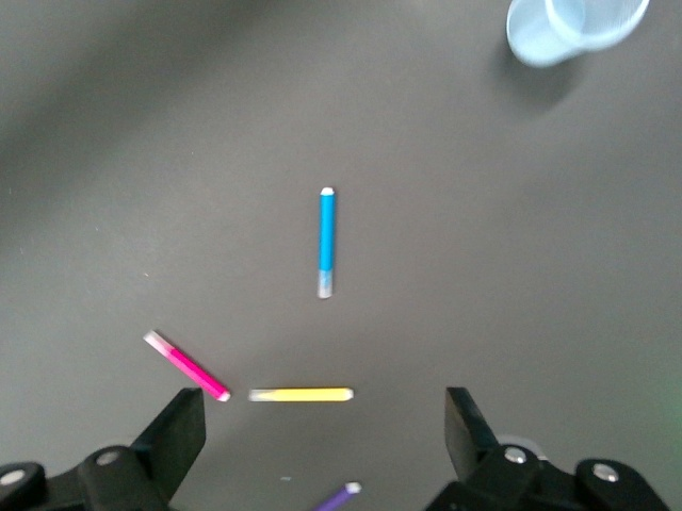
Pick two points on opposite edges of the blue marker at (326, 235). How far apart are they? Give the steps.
Actual size ≈ 13.6 cm
Endpoints: (325, 297), (328, 188)
Size in pixels = √((328 - 325)² + (297 - 188)²) = 109 px
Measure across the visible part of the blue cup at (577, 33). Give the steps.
Actual size ≈ 11.6 cm
Endpoints: (507, 33), (629, 33)
Size in pixels = 629 - 507 = 122 px
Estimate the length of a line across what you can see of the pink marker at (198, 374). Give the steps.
Actual size ≈ 13.5 cm
Endpoints: (148, 333), (227, 398)
Size in pixels = √((227 - 148)² + (398 - 333)²) = 102 px
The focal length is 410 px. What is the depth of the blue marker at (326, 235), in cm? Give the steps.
Distance = focal length · actual size / size in pixels = 410 · 13.6 / 109 = 51.2 cm
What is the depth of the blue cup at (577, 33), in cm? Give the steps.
Distance = focal length · actual size / size in pixels = 410 · 11.6 / 122 = 39.0 cm
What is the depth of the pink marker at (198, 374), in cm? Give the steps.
Distance = focal length · actual size / size in pixels = 410 · 13.5 / 102 = 54.3 cm
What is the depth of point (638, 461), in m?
0.551
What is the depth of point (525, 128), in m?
0.464
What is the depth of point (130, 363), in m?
0.552
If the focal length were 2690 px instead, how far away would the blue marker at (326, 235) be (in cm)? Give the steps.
Distance = focal length · actual size / size in pixels = 2690 · 13.6 / 109 = 335.6 cm
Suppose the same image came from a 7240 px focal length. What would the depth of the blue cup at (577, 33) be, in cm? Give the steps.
Distance = focal length · actual size / size in pixels = 7240 · 11.6 / 122 = 688.4 cm
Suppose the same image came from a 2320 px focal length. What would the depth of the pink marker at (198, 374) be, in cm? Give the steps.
Distance = focal length · actual size / size in pixels = 2320 · 13.5 / 102 = 307.1 cm
